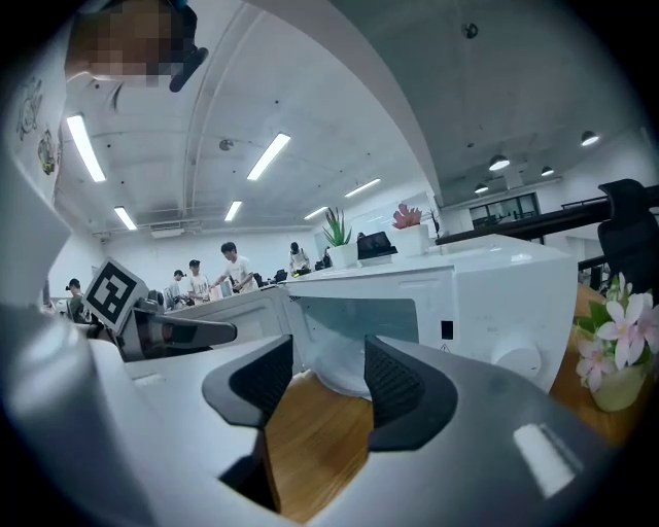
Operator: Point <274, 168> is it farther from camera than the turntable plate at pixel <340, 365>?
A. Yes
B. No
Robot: A. Yes
